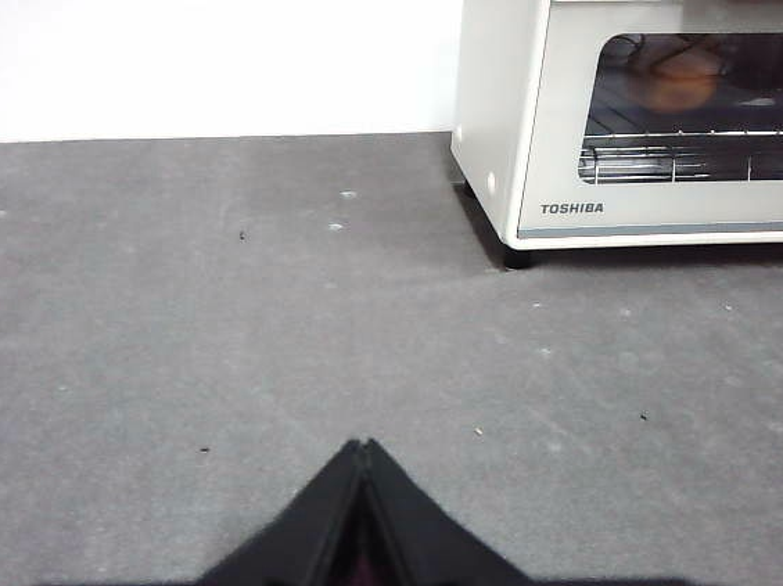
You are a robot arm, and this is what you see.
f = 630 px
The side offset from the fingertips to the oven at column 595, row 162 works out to 15 centimetres to the right.
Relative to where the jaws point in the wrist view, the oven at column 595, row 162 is 3 centimetres up.
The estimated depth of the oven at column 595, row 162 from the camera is 40 centimetres.
